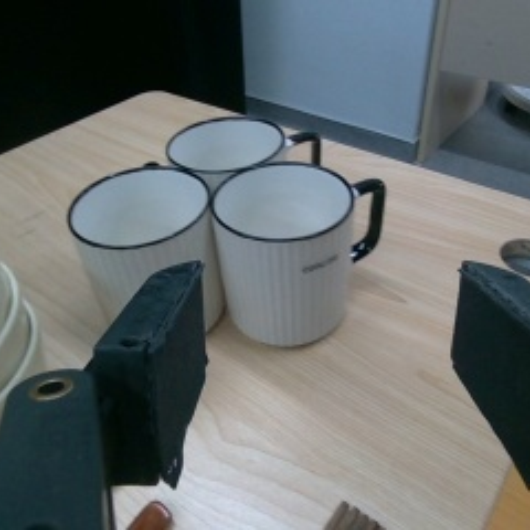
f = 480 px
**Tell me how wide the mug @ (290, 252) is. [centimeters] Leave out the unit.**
8.3

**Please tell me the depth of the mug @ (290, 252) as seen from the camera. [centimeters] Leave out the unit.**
26.4

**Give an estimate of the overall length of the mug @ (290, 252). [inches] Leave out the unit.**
4.8

